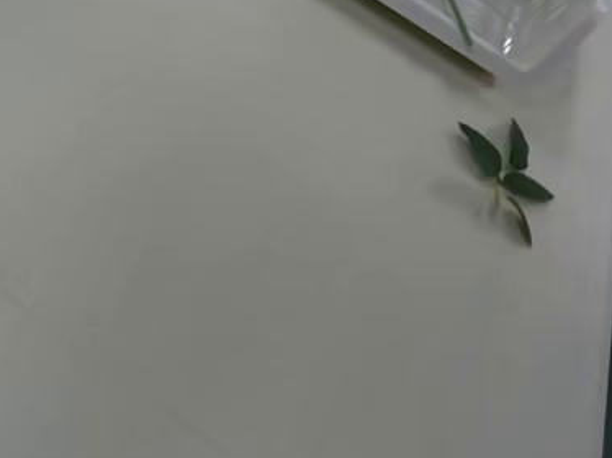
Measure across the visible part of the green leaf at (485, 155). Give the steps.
Real span ≈ 5.3 cm
Edges: (469, 126), (498, 176)
Apparent span = √((498 - 469)² + (176 - 126)²) = 58 px
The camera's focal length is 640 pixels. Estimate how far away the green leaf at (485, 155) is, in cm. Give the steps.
Distance from the camera = focal length × real span / apparent span = 640 × 5.3 / 58 = 58.5 cm
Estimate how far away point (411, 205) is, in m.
0.53
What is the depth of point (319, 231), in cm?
47.5
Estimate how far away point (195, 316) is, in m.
0.40
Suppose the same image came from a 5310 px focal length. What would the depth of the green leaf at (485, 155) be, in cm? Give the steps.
Distance from the camera = focal length × real span / apparent span = 5310 × 5.3 / 58 = 485.2 cm
